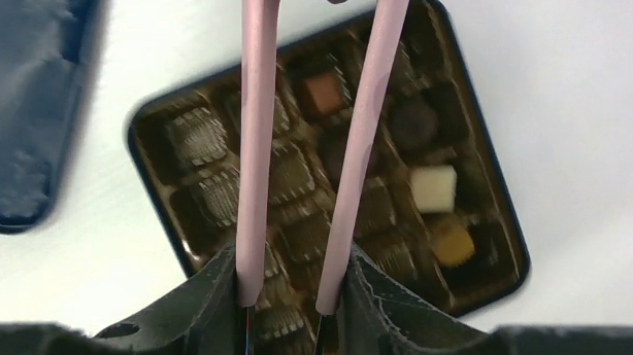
Q1. open gripper how much for the chocolate near x=414, y=123 in cm?
A1. 2.8 cm

Q2. What is the depth value of the tray near x=184, y=131 in cm?
A2. 25.1 cm

